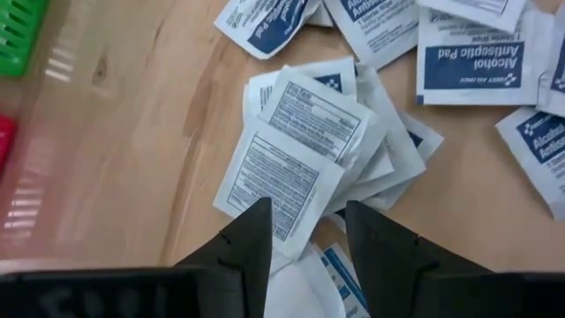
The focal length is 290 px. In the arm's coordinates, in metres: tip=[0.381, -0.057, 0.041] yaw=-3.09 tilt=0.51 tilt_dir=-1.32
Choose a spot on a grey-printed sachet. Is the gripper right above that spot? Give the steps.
Grey-printed sachet: pixel (282, 179)
Where the gripper would land: (312, 211)
Gap right in the picture ~ -0.013 m
Gap up in the picture ~ 0.014 m
Picture right, in the arm's axes = (cos(yaw), sin(yaw)) = (cos(-3.09), sin(-3.09)) = (-0.999, -0.052)
Picture up, in the arm's axes = (-sin(yaw), cos(yaw)) = (0.052, -0.999)
Move = gap right * picture right + gap up * picture up = -0.013 * (-0.999, -0.052) + 0.014 * (0.052, -0.999) = (0.014, -0.013) m
Goal = tip + move = (0.381, -0.057) + (0.014, -0.013) = (0.395, -0.070) m
Distance to move = sqrt(0.014**2 + (-0.013)**2) = 0.019 m
Lined up (within 0.02 m)? 0.019 < 0.02, so yes
